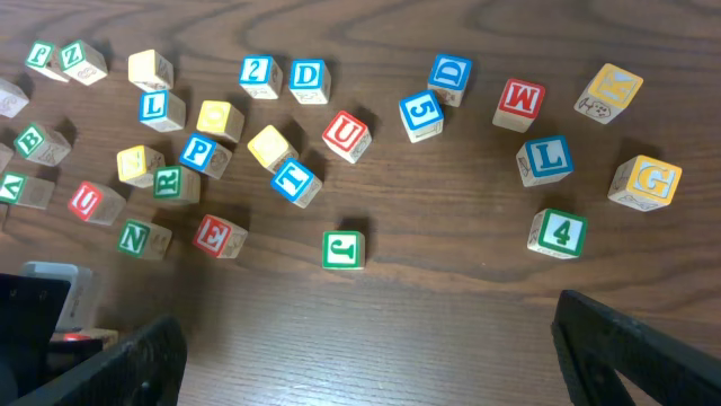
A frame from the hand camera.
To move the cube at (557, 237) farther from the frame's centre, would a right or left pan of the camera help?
Left
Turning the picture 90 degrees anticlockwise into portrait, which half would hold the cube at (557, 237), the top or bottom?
Top
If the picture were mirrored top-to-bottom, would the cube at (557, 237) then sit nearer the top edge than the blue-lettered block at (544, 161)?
Yes
